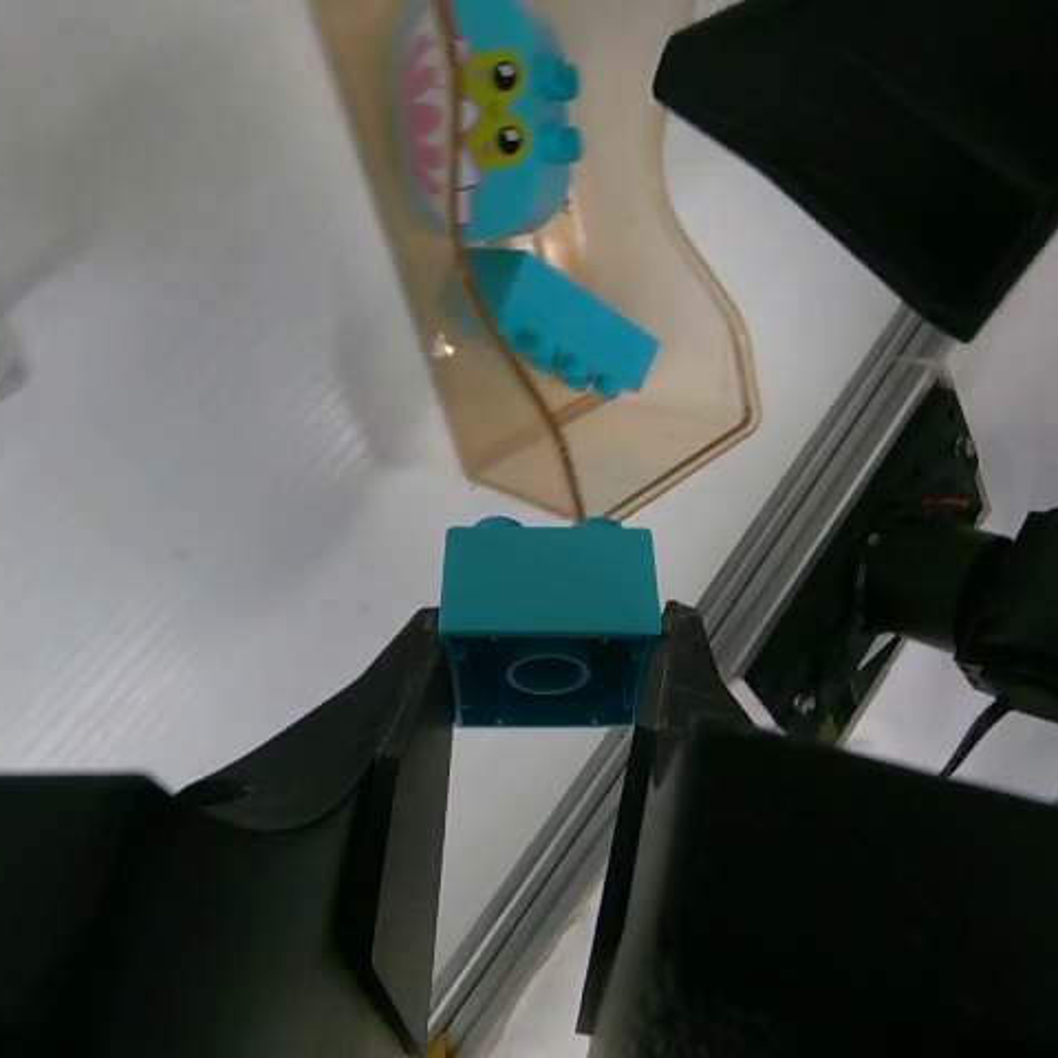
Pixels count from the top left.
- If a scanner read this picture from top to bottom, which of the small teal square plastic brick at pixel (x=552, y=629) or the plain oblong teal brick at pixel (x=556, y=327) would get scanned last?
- The small teal square plastic brick
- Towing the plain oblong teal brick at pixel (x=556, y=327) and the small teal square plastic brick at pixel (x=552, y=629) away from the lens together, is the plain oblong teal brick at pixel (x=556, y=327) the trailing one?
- No
